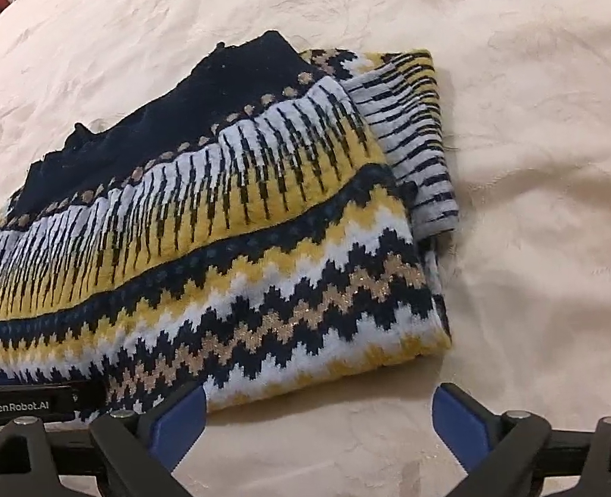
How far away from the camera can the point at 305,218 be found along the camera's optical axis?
21.9 cm

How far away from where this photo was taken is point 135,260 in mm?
247

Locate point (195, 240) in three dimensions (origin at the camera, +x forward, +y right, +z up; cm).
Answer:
(23.2, -5.9, 0.5)

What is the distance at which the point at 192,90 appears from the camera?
0.303 metres

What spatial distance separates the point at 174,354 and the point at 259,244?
0.070m

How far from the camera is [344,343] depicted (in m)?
0.177

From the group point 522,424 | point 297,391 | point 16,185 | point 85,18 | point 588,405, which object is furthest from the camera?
point 85,18

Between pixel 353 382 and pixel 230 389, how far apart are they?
2.20 inches

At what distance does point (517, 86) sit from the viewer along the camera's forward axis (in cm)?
22.0

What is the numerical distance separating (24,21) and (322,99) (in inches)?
34.47

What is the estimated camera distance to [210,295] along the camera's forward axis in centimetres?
21.4

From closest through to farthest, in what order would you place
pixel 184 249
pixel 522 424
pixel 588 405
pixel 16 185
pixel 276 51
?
1. pixel 522 424
2. pixel 588 405
3. pixel 184 249
4. pixel 276 51
5. pixel 16 185

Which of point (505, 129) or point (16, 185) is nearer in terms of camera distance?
point (505, 129)

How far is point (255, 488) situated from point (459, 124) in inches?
8.32

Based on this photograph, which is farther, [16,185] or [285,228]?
[16,185]

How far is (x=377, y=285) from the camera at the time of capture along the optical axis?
6.93 inches

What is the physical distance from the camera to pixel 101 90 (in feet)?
1.280

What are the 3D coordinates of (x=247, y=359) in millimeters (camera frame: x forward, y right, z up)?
(194, -26, -50)

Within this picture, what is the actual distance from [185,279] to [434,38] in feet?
0.716

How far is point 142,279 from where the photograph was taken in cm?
23.7

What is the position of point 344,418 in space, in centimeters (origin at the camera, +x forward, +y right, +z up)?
(17.7, 1.6, -7.1)

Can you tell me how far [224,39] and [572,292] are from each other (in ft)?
1.064

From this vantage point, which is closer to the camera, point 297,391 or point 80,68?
point 297,391
